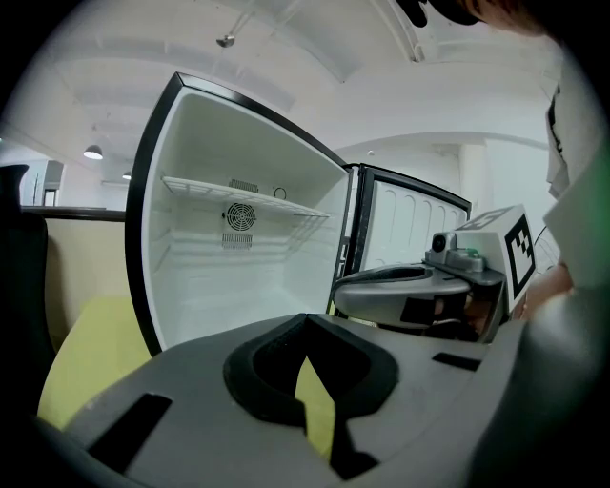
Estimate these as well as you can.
Distance from the round fan grille @ (x=238, y=216) to the spot at (x=311, y=294)? A rough figure will do. 299 millimetres
Say the depth of the spot at (x=350, y=310). A rough figure will do. 97 millimetres
I'd like the distance from the camera to the spot at (x=205, y=169). A rough figure will do. 281 millimetres
How far does the round fan grille @ (x=238, y=216) lie from the point of view of this shot? A rough figure will do. 358 millimetres
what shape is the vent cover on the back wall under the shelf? The fan cover is round, with slotted vents above and below it.
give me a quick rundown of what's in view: A small fridge with a black outer edge stands with its door open, showing a white interior with a wire shelf and nothing stored in it. Grey gripper parts fill the foreground, and another gripper with a small camera and a black-and-white marker is on the right. Behind it all is a room with a white ceiling, and part of a person shows at the right edge.
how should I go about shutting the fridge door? Get the grippers and hands clear of the opening first, then push the door gently around its hinge until it seals.
